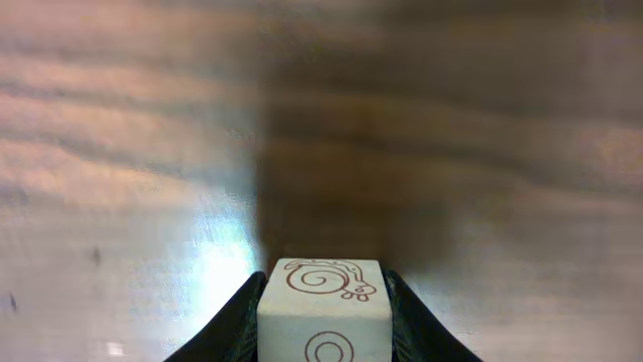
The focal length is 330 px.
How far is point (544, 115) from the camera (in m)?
0.09
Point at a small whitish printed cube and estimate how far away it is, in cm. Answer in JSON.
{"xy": [325, 322], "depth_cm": 7.1}
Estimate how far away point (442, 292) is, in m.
0.10
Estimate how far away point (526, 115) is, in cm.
8.6
